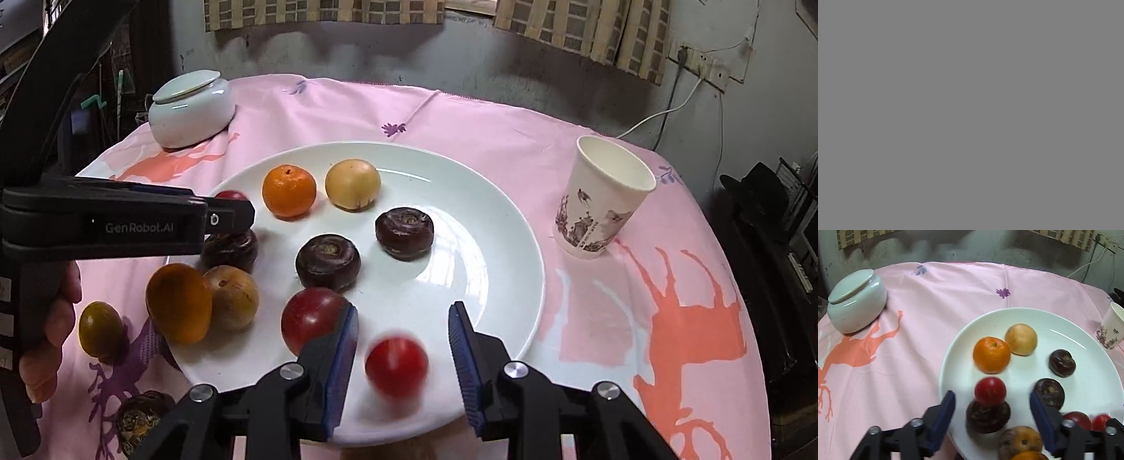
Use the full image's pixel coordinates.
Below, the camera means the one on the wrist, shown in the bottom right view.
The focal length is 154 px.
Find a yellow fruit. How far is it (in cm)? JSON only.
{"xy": [1020, 339], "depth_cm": 19.7}
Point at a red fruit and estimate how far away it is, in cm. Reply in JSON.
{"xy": [990, 391], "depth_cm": 13.1}
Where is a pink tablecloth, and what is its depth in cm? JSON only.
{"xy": [942, 294], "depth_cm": 26.8}
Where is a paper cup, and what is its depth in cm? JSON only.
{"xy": [1115, 326], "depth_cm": 20.6}
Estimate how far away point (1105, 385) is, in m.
0.19
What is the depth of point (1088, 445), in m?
0.06
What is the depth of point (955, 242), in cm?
67.0
